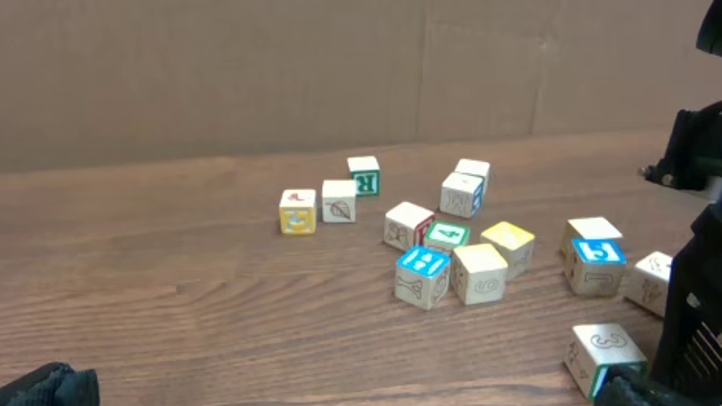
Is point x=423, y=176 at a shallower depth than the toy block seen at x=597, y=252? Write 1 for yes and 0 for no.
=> 0
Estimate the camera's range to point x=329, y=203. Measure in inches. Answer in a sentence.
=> The distance between the lens and point x=329, y=203 is 18.1 in.
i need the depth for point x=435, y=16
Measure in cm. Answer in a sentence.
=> The distance from the camera to point x=435, y=16 is 57.7 cm.
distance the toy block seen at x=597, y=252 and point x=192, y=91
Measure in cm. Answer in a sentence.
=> The real-world distance between the toy block seen at x=597, y=252 and point x=192, y=91 is approximately 46.5 cm.
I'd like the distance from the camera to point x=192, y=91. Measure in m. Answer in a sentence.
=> Seen from the camera, point x=192, y=91 lies at a depth of 0.592 m.
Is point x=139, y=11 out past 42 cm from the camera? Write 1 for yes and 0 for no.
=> 1
